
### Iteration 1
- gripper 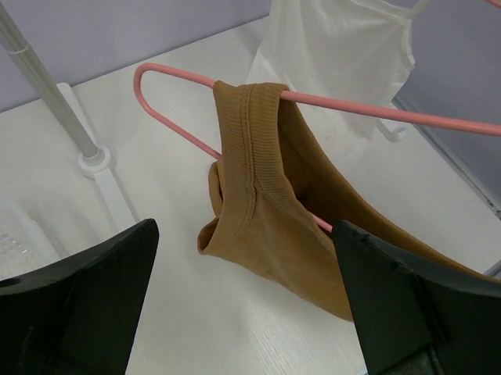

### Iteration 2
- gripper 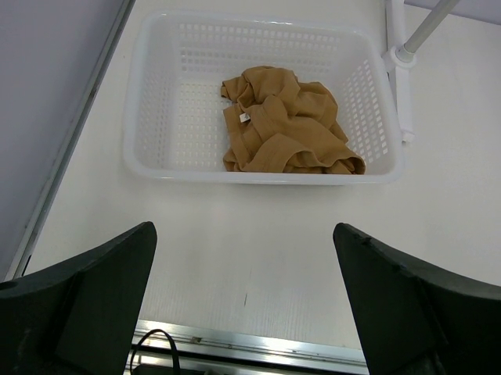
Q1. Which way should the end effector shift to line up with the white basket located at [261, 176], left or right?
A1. right

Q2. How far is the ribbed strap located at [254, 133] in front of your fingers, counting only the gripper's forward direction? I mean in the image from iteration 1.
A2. about 4.7 cm

